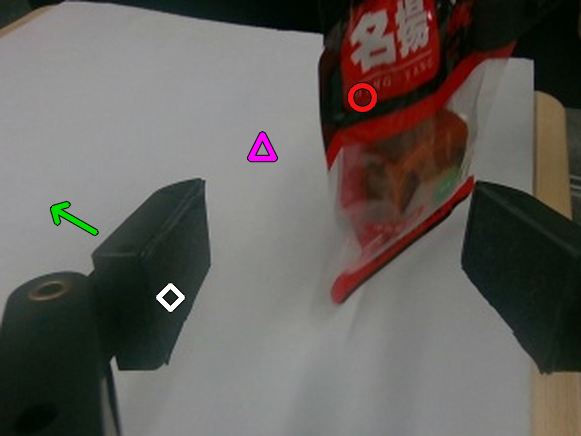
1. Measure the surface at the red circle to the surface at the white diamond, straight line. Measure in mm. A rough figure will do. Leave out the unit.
88
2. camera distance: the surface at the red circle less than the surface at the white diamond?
nope
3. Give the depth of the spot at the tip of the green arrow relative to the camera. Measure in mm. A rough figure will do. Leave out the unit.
266
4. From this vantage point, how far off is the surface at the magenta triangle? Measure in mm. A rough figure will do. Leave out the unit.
297
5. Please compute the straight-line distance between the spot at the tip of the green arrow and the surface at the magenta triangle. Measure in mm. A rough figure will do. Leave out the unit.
146
